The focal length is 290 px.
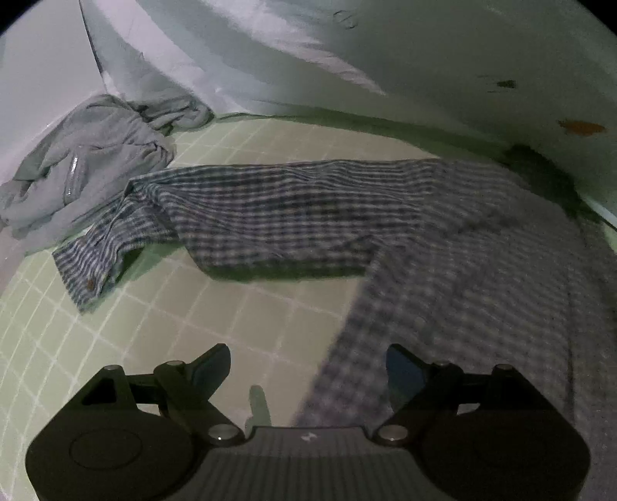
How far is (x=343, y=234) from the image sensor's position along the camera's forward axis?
0.842 feet

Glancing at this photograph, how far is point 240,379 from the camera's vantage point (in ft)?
0.651

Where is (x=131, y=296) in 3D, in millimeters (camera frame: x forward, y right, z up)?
(228, -166, -10)

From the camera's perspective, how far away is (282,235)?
0.833ft

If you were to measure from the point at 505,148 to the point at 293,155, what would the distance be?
1.058 ft

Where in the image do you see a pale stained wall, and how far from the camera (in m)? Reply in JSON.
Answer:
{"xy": [424, 58], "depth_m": 0.248}

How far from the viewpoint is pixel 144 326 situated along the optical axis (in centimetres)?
21.4

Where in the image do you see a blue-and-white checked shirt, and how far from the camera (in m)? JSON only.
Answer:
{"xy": [309, 208], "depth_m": 0.268}

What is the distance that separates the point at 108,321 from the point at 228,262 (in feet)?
0.414

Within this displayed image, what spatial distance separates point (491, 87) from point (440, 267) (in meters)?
0.246

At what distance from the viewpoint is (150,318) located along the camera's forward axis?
21.8cm

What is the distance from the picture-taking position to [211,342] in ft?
0.696

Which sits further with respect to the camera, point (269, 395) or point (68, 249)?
point (68, 249)

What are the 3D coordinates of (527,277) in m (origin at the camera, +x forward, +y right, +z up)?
(0.254, 0.230, 0.008)

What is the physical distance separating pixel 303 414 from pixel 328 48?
1.294 feet

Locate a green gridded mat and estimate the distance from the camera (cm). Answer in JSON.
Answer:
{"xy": [231, 316], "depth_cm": 22.4}

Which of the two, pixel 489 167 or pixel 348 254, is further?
pixel 489 167

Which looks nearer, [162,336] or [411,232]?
[162,336]

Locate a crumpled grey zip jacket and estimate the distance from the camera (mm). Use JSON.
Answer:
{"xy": [89, 162], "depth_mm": 264}

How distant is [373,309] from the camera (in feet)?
0.720

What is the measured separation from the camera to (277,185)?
0.276m
